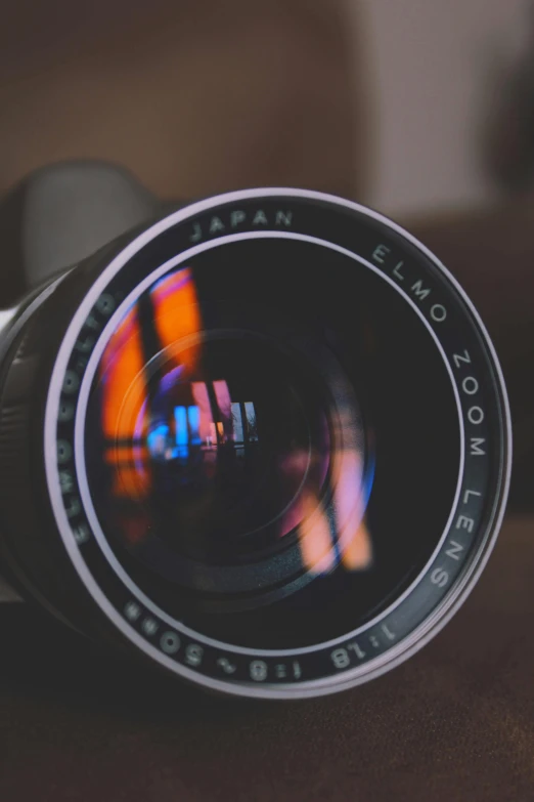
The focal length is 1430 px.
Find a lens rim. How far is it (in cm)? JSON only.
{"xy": [458, 582], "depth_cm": 15.3}
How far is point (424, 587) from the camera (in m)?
0.155
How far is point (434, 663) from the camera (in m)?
0.161
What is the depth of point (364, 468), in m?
0.165
